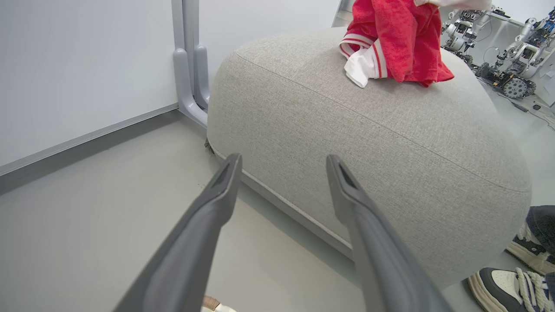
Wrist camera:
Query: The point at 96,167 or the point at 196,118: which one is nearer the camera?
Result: point at 96,167
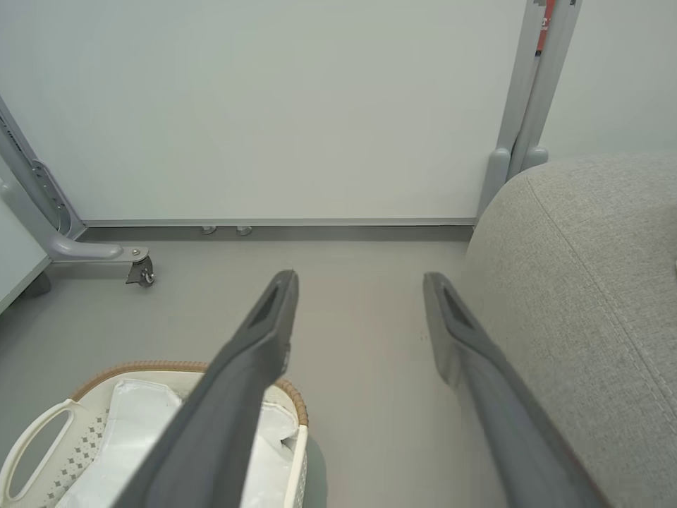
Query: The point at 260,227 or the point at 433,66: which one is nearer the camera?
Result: point at 433,66
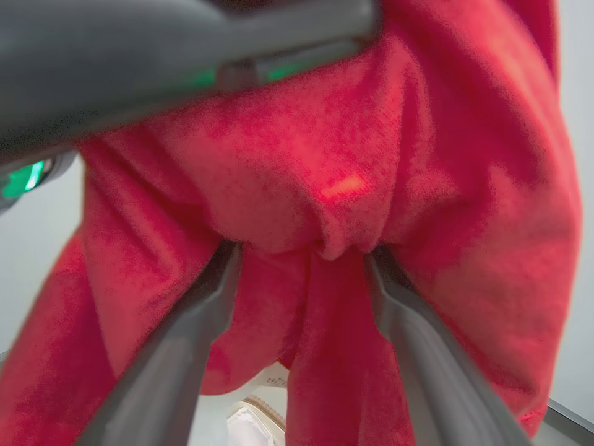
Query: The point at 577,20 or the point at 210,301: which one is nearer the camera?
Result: point at 210,301
